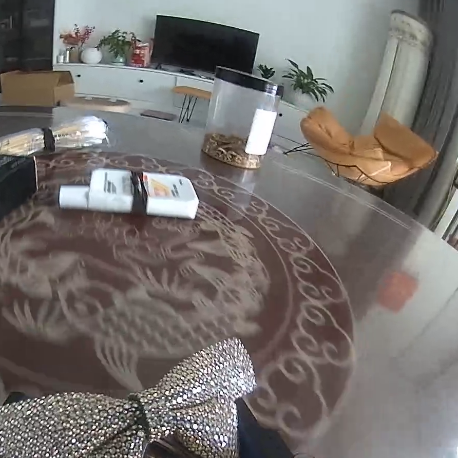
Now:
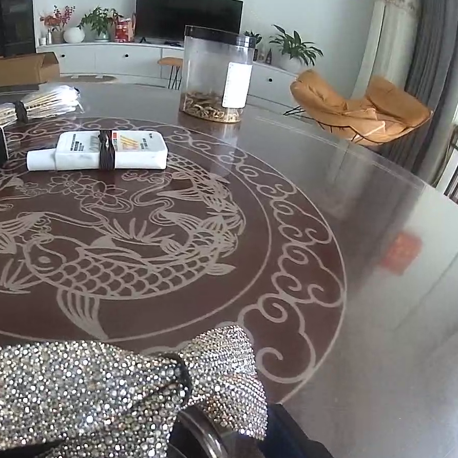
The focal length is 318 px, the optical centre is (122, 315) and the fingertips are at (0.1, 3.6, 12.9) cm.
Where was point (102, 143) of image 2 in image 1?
[135, 186]
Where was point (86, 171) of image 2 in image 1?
[117, 214]
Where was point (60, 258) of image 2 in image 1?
[97, 307]
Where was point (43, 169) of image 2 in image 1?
[75, 207]
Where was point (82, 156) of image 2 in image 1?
[116, 199]
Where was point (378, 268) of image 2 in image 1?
[376, 309]
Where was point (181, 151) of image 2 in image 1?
[206, 198]
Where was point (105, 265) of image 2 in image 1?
[141, 317]
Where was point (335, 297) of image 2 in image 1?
[345, 355]
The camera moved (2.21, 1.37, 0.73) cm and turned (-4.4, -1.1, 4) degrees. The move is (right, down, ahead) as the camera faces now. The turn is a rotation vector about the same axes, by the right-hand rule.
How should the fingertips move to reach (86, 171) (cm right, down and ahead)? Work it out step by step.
Match in image 1: (117, 214)
Lens distortion: too large to triangulate
Estimated depth ≈ 22.6 cm
Right of the camera ≈ -2.8 cm
Down from the camera ≈ -11.1 cm
From the fingertips = (right, down, depth) - fingertips = (-2.8, -11.1, 22.6) - (0.1, 3.6, 12.9) = (-2.9, -14.7, 9.7) cm
Between the fingers? no
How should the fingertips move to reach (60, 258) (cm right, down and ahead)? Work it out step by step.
Match in image 1: (97, 307)
Lens distortion: small
With the camera's turn undone = (97, 307) rotated by (4.4, 1.1, -4) degrees = (102, 284)
Parallax in x = 102 - 60 = 42 px
Pixels from centre = 102 - 122 = -20 px
Depth = (focal length · move right - pixels from centre · move ahead) / parallax = (318 · 2.21 - (-20) · 0.73) / 42 = (702.78 - (-14.6)) / 42 = 717.38 / 42 = 17.1 cm
Right of the camera ≈ -3.4 cm
Down from the camera ≈ -3.2 cm
From the fingertips = (right, down, depth) - fingertips = (-3.4, -3.2, 17.1) - (0.1, 3.6, 12.9) = (-3.5, -6.8, 4.2) cm
Between the fingers? no
